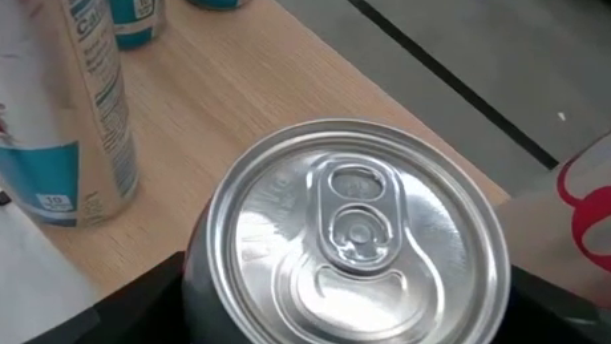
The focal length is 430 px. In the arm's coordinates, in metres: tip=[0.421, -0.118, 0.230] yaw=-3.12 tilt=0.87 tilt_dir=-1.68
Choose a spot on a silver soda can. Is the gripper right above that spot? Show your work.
Silver soda can: at (355, 253)
Going straight down, the gripper lands at: (336, 279)
Offset right in the picture ~ -0.005 m (measured parallel to the ground, though from here the point appears right of the landing spot)
Offset up in the picture ~ -0.007 m (measured parallel to the ground, though from here the point appears above the landing spot)
Picture right, in the arm's axes = (cos(yaw), sin(yaw)) = (cos(-3.12), sin(-3.12)) = (-1.000, -0.022)
Picture up, in the arm's axes = (-sin(yaw), cos(yaw)) = (0.022, -1.000)
Move = offset right * picture right + offset up * picture up = -0.005 * (-1.000, -0.022) + (-0.007) * (0.022, -1.000) = (0.005, 0.007) m
Target = tip + move = (0.421, -0.118) + (0.005, 0.007) = (0.426, -0.111) m
Length of the move = sqrt(0.005**2 + 0.007**2) = 0.009 m
Lined up (within 0.02 m)? 0.009 < 0.02, so yes
